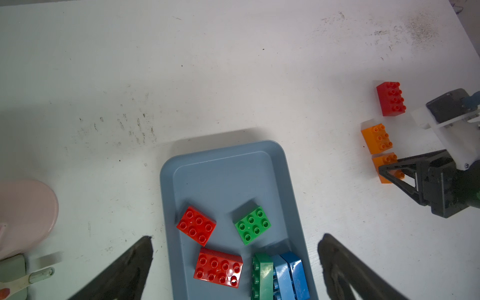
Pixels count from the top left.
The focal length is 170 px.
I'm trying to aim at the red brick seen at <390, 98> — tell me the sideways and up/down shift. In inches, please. Correction is 12.3 inches to the right and 0.7 inches up.
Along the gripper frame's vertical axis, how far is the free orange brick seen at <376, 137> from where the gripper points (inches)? The up/down move of the end effector in its own frame that lines it up with the free orange brick seen at <376, 137> is 1.5 inches down.
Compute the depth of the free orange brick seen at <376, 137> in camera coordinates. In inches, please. 12.4 inches, roughly.
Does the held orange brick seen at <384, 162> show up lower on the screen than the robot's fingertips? No.
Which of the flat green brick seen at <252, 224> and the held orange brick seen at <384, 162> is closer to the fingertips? Closest is the flat green brick.
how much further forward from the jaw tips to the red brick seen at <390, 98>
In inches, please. About 11.2 inches along the axis.
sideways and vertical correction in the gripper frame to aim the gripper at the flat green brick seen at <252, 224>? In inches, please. The sideways and vertical offset from the gripper's axis to the flat green brick seen at <252, 224> is 0.9 inches to the right and 4.8 inches down.
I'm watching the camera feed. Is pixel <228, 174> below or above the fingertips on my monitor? Pixel <228, 174> appears above the fingertips in the image.
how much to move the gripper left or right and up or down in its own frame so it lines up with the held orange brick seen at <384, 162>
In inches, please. The sideways and vertical offset from the gripper's axis to the held orange brick seen at <384, 162> is 10.9 inches to the right and 3.1 inches down.
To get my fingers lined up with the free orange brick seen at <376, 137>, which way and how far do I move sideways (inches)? It comes to 10.3 inches to the right.
